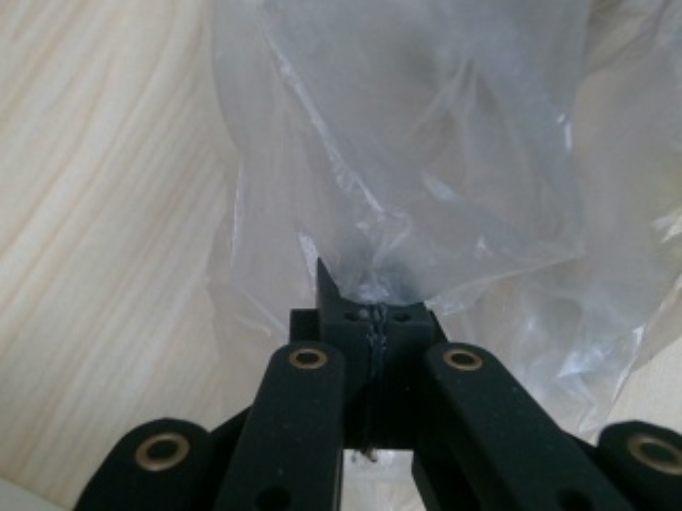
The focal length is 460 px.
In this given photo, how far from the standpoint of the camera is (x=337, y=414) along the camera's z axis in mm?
62

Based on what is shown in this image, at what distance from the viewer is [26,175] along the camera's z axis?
18.8 centimetres

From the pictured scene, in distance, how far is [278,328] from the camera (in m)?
0.17

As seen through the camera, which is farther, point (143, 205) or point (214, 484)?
point (143, 205)

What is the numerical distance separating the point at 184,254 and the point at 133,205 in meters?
0.03

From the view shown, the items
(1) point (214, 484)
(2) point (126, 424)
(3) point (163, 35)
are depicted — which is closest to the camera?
(1) point (214, 484)

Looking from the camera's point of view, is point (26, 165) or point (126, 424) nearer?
point (126, 424)

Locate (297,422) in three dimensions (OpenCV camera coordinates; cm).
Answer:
(-0.6, 2.2, 6.0)

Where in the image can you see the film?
(459,137)

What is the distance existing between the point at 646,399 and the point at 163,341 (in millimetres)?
180

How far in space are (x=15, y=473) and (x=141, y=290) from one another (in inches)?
3.07

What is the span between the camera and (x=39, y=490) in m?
0.16

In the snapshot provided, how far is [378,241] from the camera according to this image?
11.0 cm

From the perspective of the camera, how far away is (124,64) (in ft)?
0.67

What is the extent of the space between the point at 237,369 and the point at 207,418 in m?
0.02

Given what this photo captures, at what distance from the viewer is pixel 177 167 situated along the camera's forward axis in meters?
0.19

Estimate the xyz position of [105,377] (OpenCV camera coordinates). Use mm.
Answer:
(-89, 46, 169)

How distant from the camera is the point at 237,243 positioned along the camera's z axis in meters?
0.18
